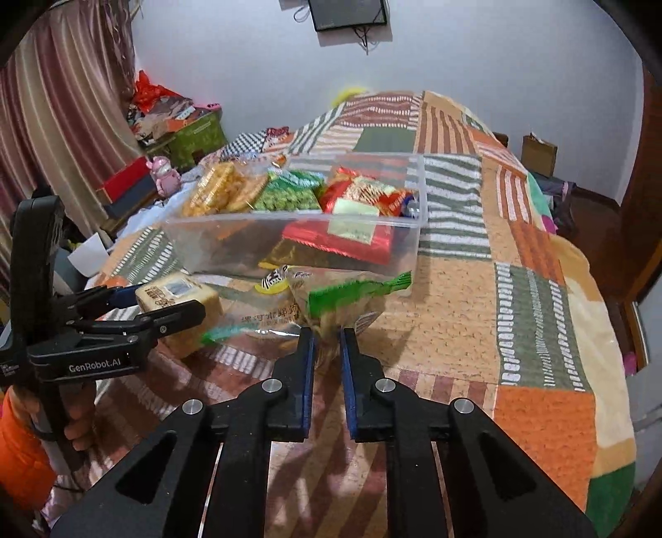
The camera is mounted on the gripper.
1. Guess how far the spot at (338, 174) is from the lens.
About 0.24 m.
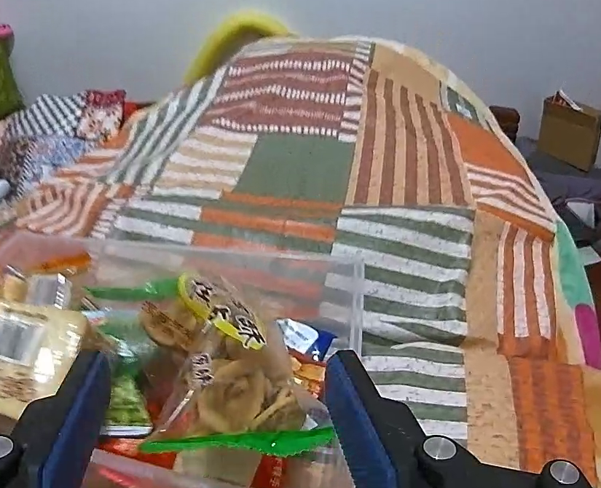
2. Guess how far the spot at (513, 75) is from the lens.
About 1.40 m.
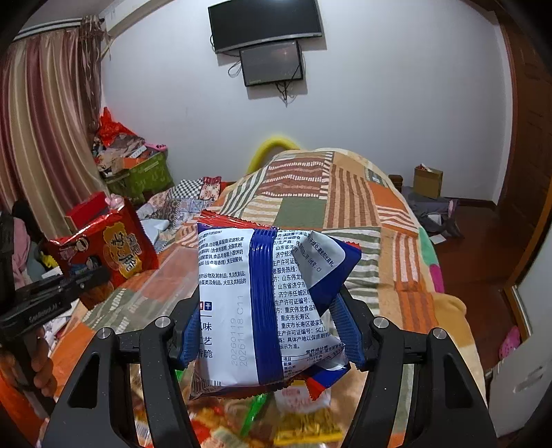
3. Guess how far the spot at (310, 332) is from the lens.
About 0.08 m.
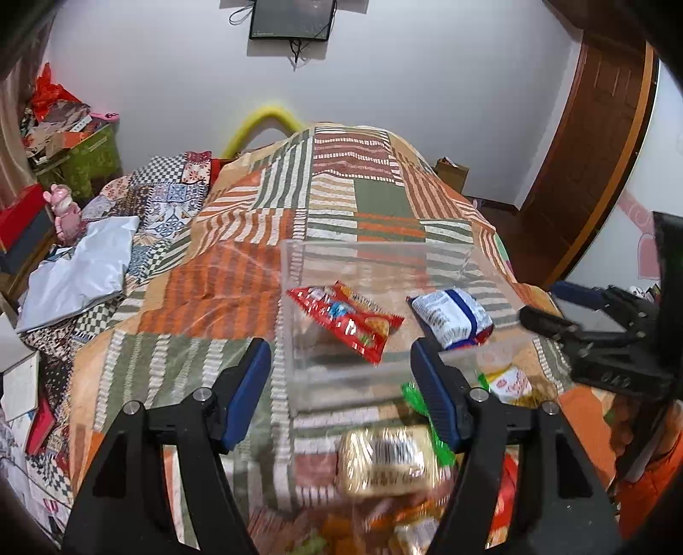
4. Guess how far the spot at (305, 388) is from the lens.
About 0.17 m.
